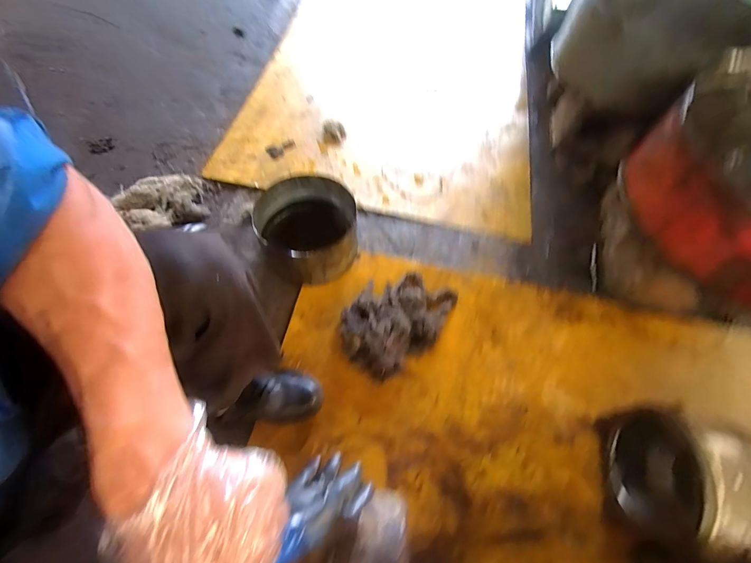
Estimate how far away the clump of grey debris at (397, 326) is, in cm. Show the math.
Endpoints: (450, 289), (370, 375)
Actual span ≈ 28.3 cm
Apparent span = √((450 − 370)² + (375 − 289)²) = 117 px
Focal length ≈ 330 px
Depth = focal length × actual span ÷ apparent span = 330 × 28.3 ÷ 117 = 79.8 cm
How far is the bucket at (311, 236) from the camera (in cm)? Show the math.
Endpoints: (305, 174), (304, 284)
Actual span ≈ 27.5 cm
Apparent span = √((305 − 304)² + (284 − 174)²) = 110 px
Depth = focal length × actual span ÷ apparent span = 330 × 27.5 ÷ 110 = 82.5 cm
